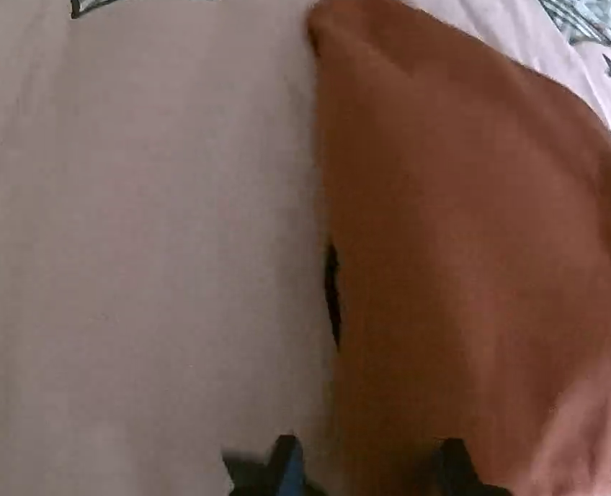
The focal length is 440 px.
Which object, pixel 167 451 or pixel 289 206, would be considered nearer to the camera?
pixel 167 451

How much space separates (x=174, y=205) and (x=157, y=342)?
0.197 ft

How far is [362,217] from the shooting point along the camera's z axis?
0.577 feet

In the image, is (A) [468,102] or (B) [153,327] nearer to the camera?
(B) [153,327]

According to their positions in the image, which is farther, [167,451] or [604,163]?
[604,163]

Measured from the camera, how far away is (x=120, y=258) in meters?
0.17

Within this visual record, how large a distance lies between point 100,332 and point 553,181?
9.30 inches

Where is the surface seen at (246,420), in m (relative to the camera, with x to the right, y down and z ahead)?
(-0.024, 0.063, 0.156)

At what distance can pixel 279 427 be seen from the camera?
15.9cm

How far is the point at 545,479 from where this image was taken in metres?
0.14

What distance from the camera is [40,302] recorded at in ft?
0.50

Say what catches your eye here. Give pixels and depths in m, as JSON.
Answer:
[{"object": "pink bedspread", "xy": [55, 226], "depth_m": 0.167}, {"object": "orange-brown garment", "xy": [473, 255], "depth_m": 0.171}]

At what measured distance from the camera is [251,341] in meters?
0.17

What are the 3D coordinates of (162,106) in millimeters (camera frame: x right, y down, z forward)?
(-73, -73, 208)

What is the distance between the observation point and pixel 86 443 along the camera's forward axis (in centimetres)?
13.5

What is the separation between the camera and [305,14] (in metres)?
0.27

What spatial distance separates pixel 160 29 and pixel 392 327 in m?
0.21
